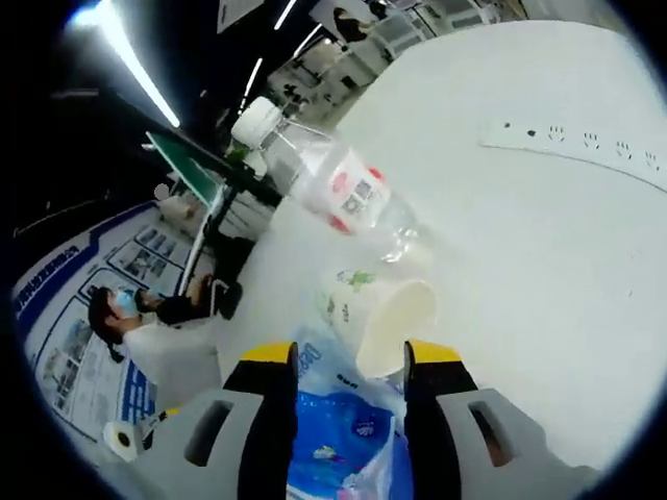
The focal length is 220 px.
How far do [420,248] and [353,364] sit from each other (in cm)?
11.6

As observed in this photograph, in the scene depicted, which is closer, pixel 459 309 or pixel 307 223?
pixel 459 309

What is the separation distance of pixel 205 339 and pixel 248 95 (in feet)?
16.454

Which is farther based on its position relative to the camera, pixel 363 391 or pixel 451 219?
pixel 451 219

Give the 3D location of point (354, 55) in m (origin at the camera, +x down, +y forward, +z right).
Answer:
(-3.186, 2.737, 0.154)

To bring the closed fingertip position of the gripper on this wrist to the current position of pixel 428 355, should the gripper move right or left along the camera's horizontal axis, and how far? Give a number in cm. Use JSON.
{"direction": "right", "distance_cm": 2.6}

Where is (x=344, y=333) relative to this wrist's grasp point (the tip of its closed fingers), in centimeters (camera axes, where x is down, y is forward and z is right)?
(0.0, 0.0, -1.2)

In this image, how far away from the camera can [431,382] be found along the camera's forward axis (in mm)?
66

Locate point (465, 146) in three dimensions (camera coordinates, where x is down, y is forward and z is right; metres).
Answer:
(-0.111, 0.207, 0.136)

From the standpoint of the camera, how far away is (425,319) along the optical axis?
5.56 inches

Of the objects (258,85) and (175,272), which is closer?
(175,272)

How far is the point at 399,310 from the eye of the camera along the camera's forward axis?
125 millimetres

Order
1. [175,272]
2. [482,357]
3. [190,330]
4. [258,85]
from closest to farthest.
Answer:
1. [482,357]
2. [190,330]
3. [175,272]
4. [258,85]

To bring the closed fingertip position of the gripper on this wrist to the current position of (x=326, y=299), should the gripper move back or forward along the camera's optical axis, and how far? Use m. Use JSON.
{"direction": "forward", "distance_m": 0.035}

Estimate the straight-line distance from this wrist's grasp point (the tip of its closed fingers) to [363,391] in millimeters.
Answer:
49

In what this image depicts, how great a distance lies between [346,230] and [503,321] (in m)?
0.132

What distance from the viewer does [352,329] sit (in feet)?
0.403

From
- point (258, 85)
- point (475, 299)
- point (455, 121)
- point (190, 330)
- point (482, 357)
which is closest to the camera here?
point (482, 357)

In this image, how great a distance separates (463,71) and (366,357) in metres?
0.468

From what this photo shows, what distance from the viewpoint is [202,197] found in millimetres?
400

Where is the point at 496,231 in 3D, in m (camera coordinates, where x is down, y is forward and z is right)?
(-0.009, 0.147, 0.120)

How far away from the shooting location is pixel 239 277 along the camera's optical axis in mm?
533

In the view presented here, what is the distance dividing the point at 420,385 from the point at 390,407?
67 mm

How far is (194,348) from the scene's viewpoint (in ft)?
1.459

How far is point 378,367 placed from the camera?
0.122 metres

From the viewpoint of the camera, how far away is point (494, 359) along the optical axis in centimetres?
10.6

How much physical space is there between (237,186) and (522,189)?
23.69 inches
